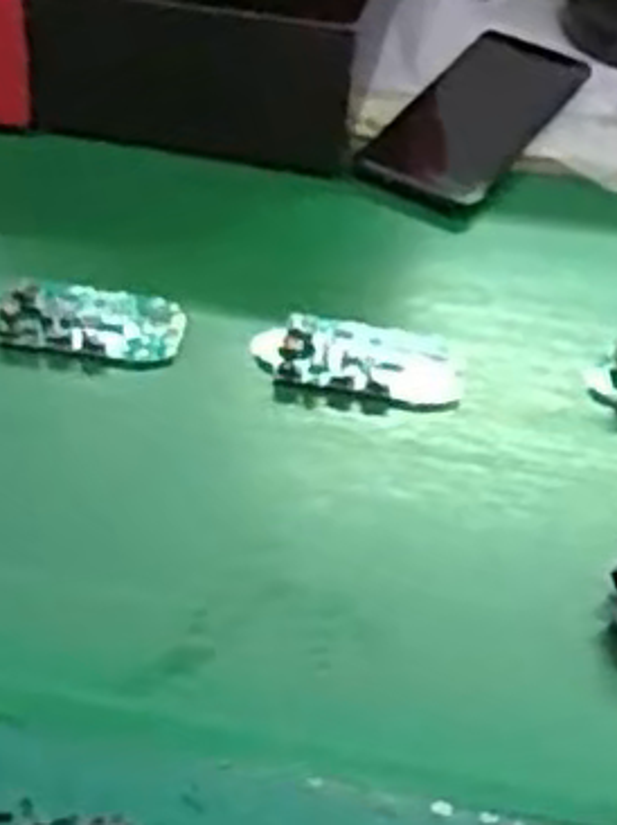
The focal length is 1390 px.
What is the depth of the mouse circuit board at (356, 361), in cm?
67.6
